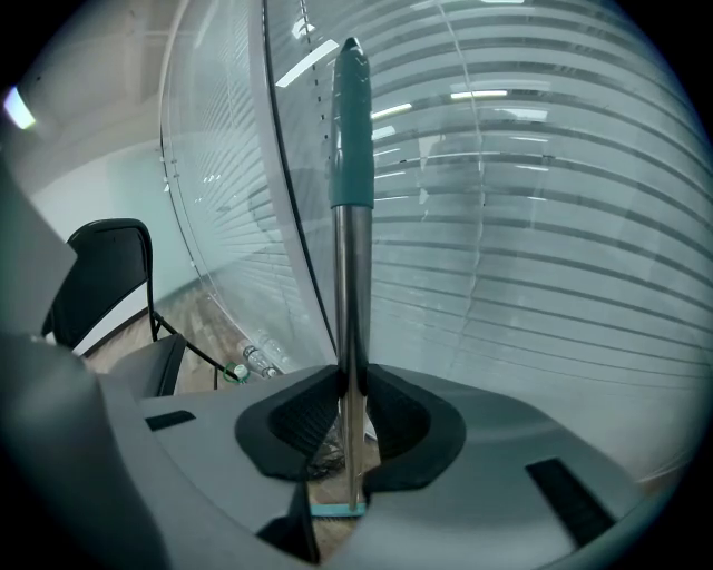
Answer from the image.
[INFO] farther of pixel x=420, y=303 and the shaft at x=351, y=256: pixel x=420, y=303
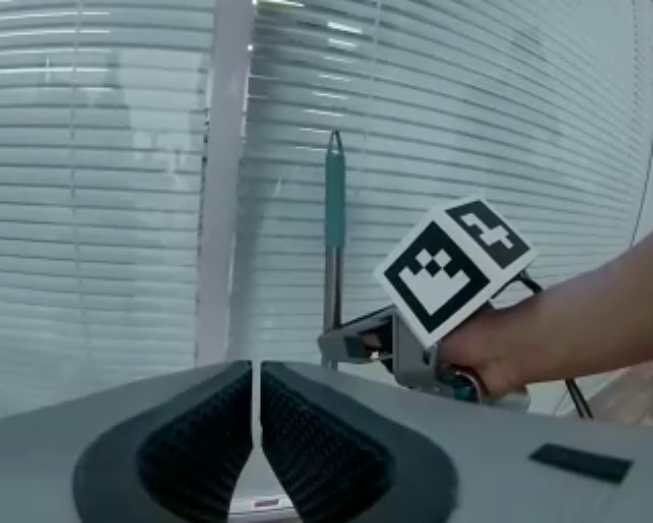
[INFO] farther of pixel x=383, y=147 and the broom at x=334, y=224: pixel x=383, y=147
